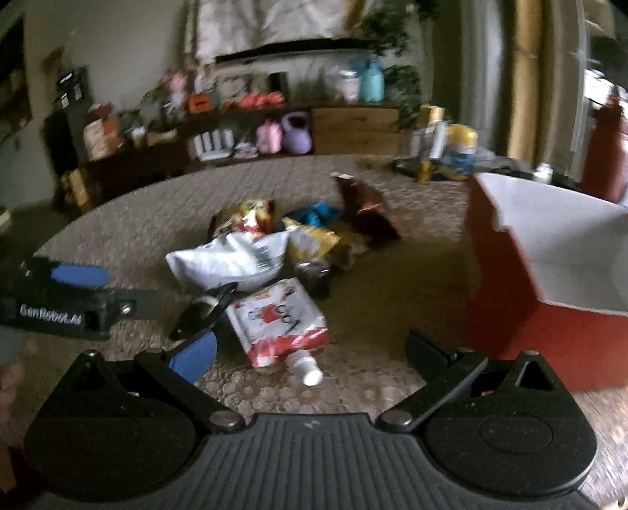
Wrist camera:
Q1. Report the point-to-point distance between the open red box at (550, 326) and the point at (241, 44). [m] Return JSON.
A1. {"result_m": 2.07}

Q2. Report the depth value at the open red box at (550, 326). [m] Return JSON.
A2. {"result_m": 0.13}

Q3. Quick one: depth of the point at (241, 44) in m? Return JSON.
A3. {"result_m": 1.48}

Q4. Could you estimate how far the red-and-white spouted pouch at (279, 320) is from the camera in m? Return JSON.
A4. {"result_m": 0.24}

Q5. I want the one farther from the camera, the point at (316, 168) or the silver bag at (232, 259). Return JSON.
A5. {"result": "point at (316, 168)"}

